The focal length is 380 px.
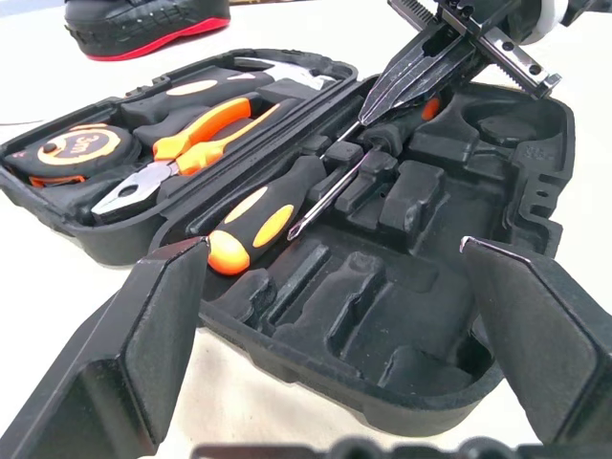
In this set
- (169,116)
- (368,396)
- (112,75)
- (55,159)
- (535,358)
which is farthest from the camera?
(112,75)

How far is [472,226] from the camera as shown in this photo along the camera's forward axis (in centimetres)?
18.2

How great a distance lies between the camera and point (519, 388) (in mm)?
78

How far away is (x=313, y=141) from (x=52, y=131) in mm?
167

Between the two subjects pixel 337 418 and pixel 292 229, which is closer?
pixel 337 418

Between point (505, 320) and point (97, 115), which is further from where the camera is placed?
point (97, 115)

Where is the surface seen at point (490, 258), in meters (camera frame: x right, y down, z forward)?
(0.044, 0.006, 0.090)

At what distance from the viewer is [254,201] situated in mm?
176

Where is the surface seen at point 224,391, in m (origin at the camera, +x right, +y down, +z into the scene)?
(-0.028, 0.055, 0.131)

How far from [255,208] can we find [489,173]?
0.128 meters

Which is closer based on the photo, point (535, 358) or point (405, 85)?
point (535, 358)

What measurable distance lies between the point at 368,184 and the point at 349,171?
0.014m

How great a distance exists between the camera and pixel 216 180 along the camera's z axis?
186 mm

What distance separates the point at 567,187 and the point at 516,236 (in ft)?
0.275

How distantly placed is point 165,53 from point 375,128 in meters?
0.331

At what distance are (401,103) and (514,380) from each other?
17.2 cm

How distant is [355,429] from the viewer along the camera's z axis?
119 mm

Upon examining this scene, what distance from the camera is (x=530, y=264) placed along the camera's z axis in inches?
3.02

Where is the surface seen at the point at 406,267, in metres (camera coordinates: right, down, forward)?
(0.044, 0.014, 0.163)

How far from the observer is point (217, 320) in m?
0.125

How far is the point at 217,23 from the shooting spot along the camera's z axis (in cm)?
47.9

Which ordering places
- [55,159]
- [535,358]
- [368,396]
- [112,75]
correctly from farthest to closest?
1. [112,75]
2. [55,159]
3. [368,396]
4. [535,358]

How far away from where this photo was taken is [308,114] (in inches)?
9.31
